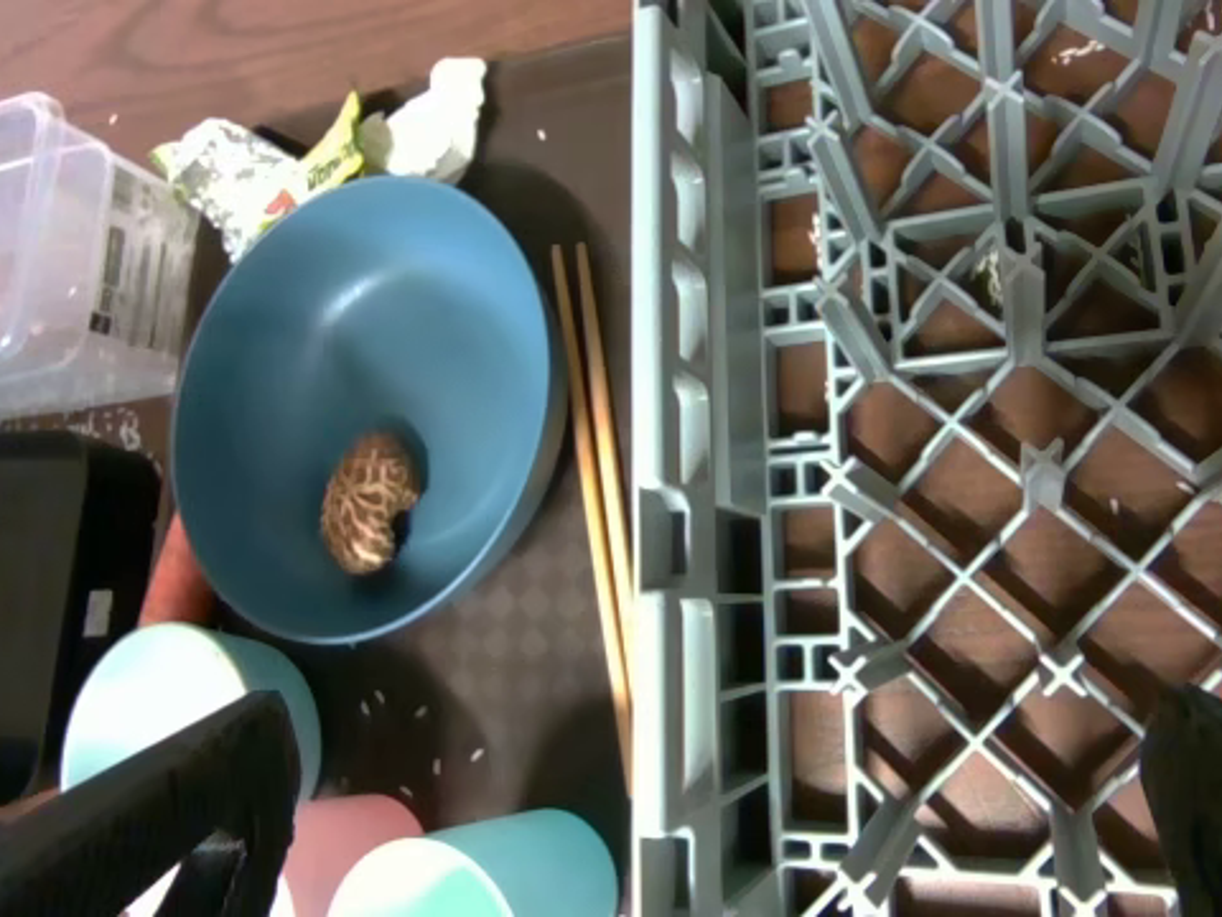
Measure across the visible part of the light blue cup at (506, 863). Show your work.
True size ≈ 9.1 cm
Opposite edges: (360, 863), (612, 863)
Size in the image = 612 - 360 = 252 px
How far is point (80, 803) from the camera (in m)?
0.064
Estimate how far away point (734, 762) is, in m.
0.283
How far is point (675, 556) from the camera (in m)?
0.249
